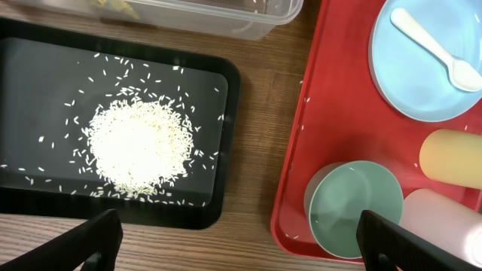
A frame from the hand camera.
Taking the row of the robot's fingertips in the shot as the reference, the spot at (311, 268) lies below it.
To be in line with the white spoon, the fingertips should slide 30.2 centimetres to the right.
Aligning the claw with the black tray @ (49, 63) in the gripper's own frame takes 20.8 centimetres to the left and 2.8 centimetres up.
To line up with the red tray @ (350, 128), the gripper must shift right.
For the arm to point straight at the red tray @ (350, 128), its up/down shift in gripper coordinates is 5.9 centimetres down.
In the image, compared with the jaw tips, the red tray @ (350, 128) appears higher.
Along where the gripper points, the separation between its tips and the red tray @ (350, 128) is 22.2 centimetres.
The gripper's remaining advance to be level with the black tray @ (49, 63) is 19.9 centimetres.
